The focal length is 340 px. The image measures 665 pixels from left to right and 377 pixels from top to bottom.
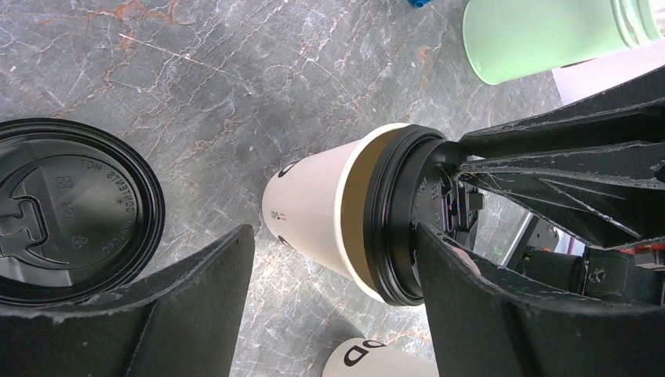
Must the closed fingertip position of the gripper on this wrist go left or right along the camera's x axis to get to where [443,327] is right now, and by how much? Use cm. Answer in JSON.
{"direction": "right", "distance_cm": 3.6}

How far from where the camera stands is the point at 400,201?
0.474 ft

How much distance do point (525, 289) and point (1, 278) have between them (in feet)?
0.707

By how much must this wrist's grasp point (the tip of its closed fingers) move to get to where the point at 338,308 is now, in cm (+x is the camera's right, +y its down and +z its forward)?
(0.2, 8.0, 13.1)

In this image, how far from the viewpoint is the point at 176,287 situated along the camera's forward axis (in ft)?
0.271

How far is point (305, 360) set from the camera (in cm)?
26.2

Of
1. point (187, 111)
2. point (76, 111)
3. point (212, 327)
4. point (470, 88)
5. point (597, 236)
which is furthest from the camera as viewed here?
point (470, 88)

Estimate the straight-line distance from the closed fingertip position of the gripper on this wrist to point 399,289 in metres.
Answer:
0.039

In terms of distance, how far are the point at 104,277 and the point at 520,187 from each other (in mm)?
216

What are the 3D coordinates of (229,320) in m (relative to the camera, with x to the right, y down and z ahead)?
(-0.037, 0.044, 0.114)

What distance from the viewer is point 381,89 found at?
30.8cm

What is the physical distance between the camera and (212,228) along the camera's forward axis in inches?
8.68

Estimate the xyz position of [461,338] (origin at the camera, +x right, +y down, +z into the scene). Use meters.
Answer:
(0.035, 0.041, 0.094)

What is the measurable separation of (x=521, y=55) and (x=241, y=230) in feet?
1.166

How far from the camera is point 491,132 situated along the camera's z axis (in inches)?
6.37

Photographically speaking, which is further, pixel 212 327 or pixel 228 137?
pixel 228 137

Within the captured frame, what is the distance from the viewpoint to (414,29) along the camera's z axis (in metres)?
0.334

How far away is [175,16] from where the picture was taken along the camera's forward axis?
0.678 ft

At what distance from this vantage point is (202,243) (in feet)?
0.712

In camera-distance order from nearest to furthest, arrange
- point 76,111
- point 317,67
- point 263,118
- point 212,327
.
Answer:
point 212,327 < point 76,111 < point 263,118 < point 317,67

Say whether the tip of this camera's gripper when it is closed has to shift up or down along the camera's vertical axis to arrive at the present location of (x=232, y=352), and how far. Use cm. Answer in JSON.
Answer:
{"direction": "down", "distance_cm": 3.9}

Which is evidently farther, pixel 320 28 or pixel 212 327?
pixel 320 28

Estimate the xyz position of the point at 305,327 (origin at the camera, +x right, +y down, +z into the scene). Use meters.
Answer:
(-0.025, 0.107, 0.262)

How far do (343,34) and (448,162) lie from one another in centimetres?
17.5

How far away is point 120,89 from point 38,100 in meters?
0.037

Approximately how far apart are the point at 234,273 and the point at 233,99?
0.477 ft
